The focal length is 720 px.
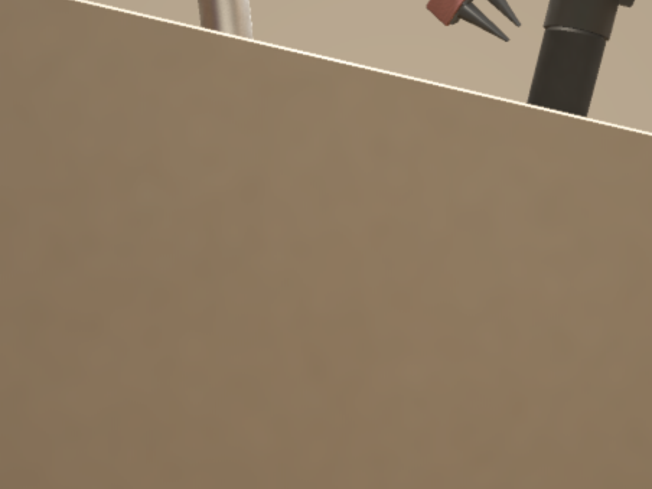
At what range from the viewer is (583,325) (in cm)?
34.3

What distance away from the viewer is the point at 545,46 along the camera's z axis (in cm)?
60.3

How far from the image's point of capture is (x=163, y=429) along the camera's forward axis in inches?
14.73

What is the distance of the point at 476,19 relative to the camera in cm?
111.4

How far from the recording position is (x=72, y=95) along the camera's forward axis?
0.329 metres

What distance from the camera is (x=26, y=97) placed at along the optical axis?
331 mm

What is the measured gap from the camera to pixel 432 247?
0.337 metres

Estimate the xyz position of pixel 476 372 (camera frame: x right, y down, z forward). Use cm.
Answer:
(7.5, 6.4, 35.4)

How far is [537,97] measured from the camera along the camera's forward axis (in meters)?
0.607

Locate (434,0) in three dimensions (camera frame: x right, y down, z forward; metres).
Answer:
(0.176, -0.395, 1.145)

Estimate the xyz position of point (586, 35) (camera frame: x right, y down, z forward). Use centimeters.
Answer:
(21.9, -17.6, 58.3)

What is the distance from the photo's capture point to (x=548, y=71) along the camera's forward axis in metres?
0.599
